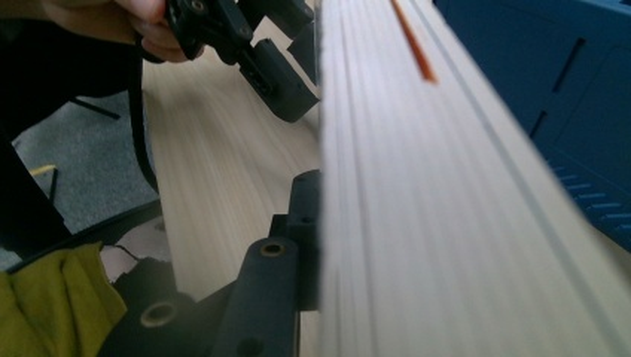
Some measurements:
What depth does the camera see the point at x=76, y=298 at in centimeters? 23.2 cm
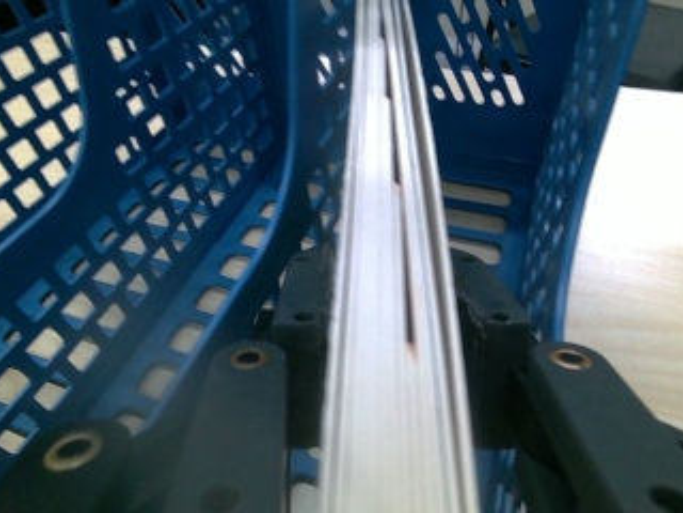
What depth does the camera see the point at x=152, y=263 at in centimeters? 23.6 cm
